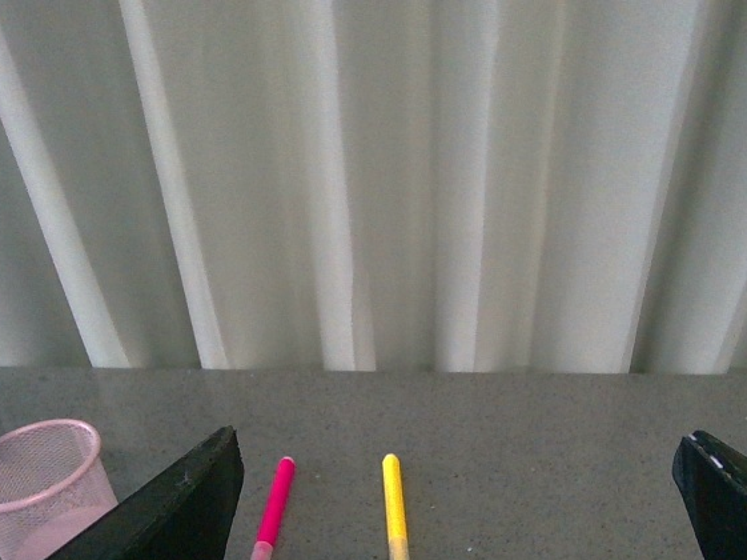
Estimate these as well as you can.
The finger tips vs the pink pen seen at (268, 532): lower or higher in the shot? In the shot, the finger tips appear higher than the pink pen seen at (268, 532).
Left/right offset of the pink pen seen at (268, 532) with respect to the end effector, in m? Something like 0.120 m left.
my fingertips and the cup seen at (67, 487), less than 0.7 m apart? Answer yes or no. yes
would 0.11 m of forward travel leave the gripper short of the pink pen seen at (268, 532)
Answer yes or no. yes
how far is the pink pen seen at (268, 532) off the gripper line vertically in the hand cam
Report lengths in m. Nudge it 0.287 m down.
